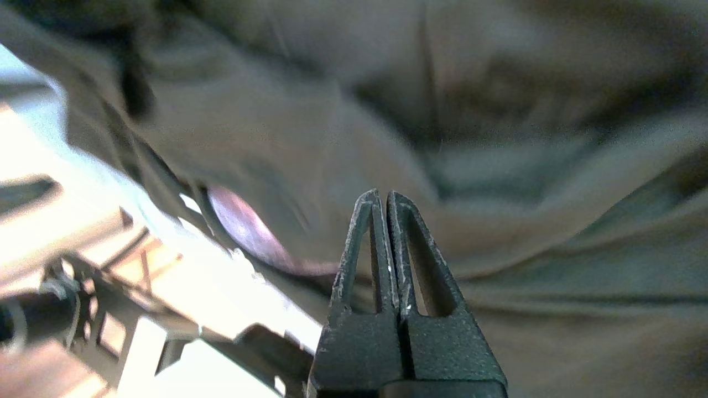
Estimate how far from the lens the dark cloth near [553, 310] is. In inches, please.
about 6.2 inches
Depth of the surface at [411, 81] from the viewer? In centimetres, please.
about 15.7 centimetres
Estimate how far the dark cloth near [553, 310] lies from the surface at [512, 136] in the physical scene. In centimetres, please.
about 8.1 centimetres
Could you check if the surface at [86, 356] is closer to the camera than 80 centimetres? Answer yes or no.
yes
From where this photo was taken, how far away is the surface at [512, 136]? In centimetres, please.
about 14.0 centimetres
